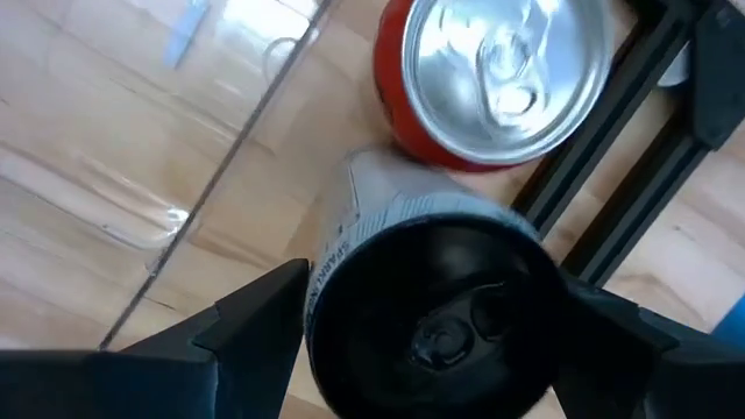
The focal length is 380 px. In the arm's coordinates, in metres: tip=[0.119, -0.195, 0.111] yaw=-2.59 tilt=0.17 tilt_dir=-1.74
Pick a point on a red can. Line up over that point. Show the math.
Red can: pixel (495, 76)
Spot straight below the gripper: (413, 276)
Offset right in the picture ≈ 0.017 m
Offset up in the picture ≈ 0.055 m
Picture right, in the arm's axes = (cos(yaw), sin(yaw)) = (cos(-2.59), sin(-2.59)) = (-0.852, -0.524)
Picture up, in the arm's axes = (-sin(yaw), cos(yaw)) = (0.524, -0.852)
Move = offset right * picture right + offset up * picture up = 0.017 * (-0.852, -0.524) + 0.055 * (0.524, -0.852) = (0.014, -0.056) m
New position = tip + move = (0.119, -0.195) + (0.014, -0.056) = (0.133, -0.251) m
Distance to move = sqrt(0.014^2 + (-0.056)^2) = 0.058 m
Already lined up (within 0.02 m)? 0.058 >= 0.02, so no
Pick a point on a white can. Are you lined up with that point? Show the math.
White can: pixel (406, 227)
Spot straight below the gripper: (413, 276)
Offset right in the picture ≈ -0.007 m
Offset up in the picture ≈ 0.022 m
Picture right, in the arm's axes = (cos(yaw), sin(yaw)) = (cos(-2.59), sin(-2.59)) = (-0.852, -0.524)
Picture up, in the arm's axes = (-sin(yaw), cos(yaw)) = (0.524, -0.852)
Move = offset right * picture right + offset up * picture up = -0.007 * (-0.852, -0.524) + 0.022 * (0.524, -0.852) = (0.017, -0.015) m
New position = tip + move = (0.119, -0.195) + (0.017, -0.015) = (0.136, -0.210) m
Distance to move = sqrt(0.017^2 + (-0.015)^2) = 0.023 m
Lined up (within 0.02 m)? 0.023 >= 0.02, so no
